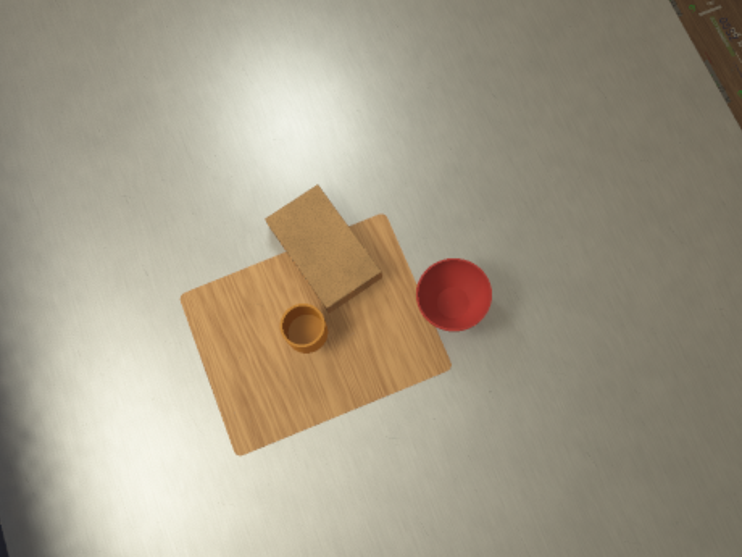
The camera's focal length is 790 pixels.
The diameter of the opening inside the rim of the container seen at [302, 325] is 5.5 cm.
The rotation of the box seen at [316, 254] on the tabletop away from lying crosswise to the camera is 56 deg.
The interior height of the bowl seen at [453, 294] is 4.2 cm.
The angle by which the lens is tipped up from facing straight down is 19 deg.
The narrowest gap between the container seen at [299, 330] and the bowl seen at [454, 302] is 12.8 cm.
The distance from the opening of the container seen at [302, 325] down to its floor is 4.1 cm.
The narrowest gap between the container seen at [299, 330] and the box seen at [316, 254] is 1.1 cm.
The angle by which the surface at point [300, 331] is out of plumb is 90 deg.
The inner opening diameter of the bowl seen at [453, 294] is 9.8 cm.
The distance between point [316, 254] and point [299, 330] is 11.0 cm.
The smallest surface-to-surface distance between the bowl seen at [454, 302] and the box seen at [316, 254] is 5.7 cm.
